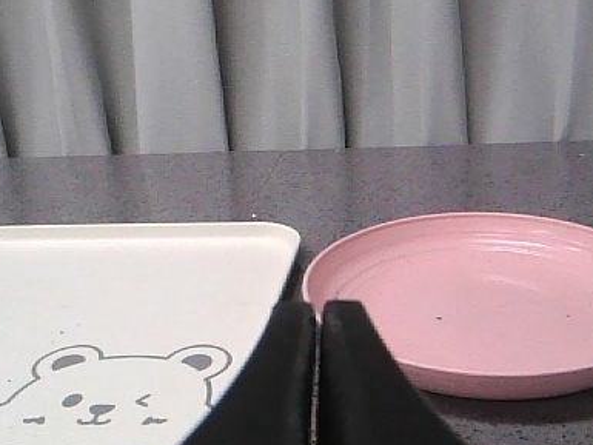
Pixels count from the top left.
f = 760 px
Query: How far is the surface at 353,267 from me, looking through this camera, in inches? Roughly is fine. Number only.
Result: 19
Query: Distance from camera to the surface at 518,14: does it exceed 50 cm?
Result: yes
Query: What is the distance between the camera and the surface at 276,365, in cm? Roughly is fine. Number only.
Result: 10
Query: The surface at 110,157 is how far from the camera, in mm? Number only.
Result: 837
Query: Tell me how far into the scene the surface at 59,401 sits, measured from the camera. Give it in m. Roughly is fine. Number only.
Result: 0.38
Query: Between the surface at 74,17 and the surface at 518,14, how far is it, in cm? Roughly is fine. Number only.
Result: 46
